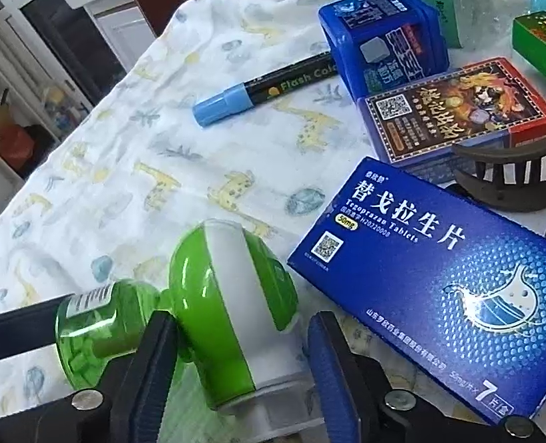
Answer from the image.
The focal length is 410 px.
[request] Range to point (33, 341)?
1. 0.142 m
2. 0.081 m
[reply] 1.
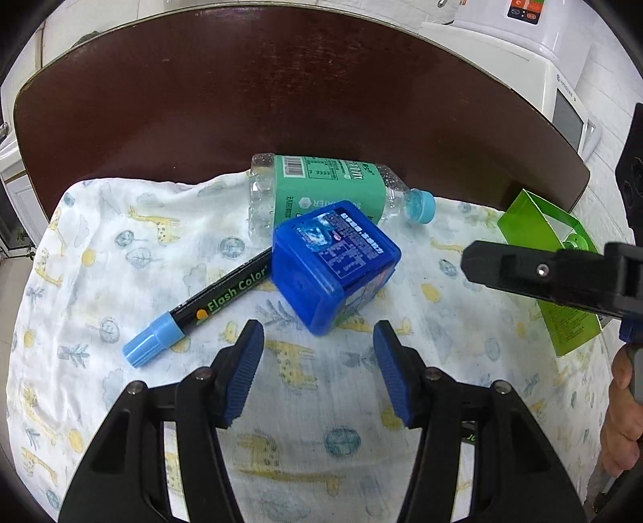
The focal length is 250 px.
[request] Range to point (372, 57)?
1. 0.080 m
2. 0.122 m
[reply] 2.
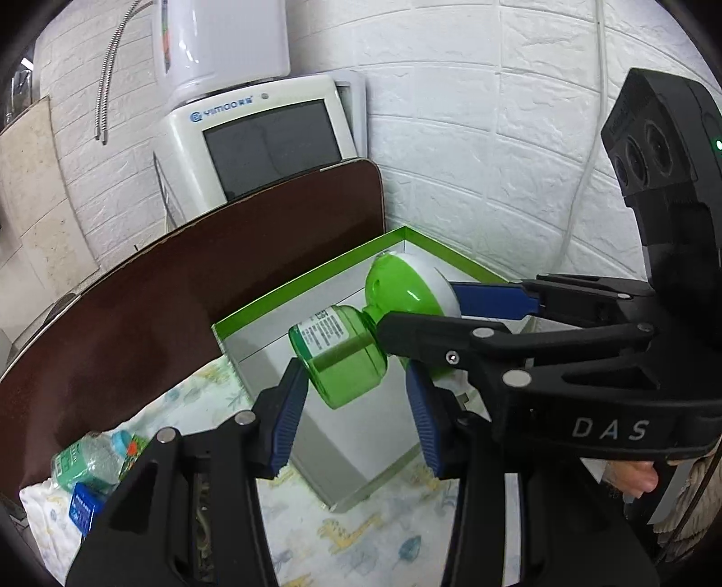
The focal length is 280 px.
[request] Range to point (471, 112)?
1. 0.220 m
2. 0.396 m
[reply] 1.
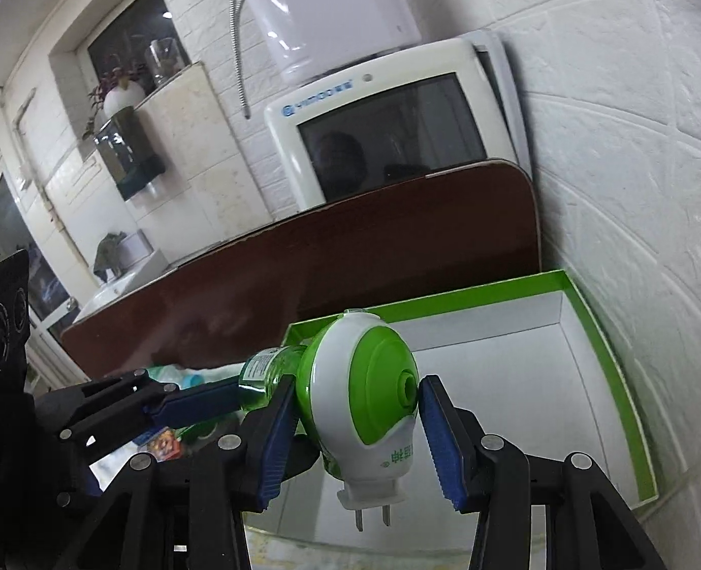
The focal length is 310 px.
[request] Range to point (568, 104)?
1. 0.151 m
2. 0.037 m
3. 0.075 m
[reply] 1.
